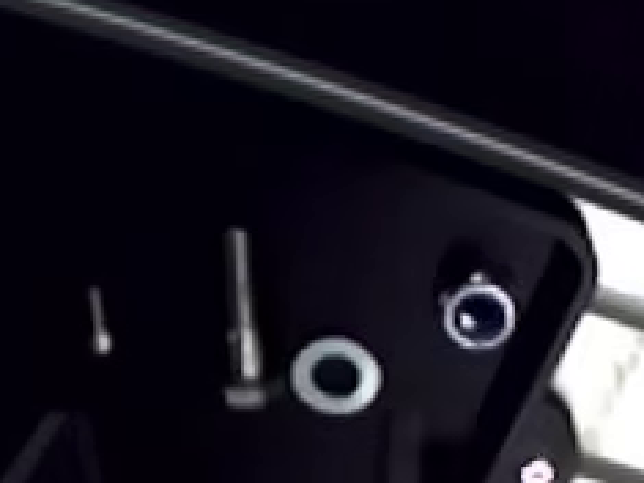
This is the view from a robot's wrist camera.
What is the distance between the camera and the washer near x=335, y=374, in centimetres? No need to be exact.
28
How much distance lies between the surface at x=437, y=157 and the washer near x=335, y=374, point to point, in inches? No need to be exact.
3
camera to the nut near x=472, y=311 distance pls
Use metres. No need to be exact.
0.26
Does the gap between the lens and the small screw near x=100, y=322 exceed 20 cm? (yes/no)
yes
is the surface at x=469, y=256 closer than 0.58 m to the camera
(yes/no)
yes
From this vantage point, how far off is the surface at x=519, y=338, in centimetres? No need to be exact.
27
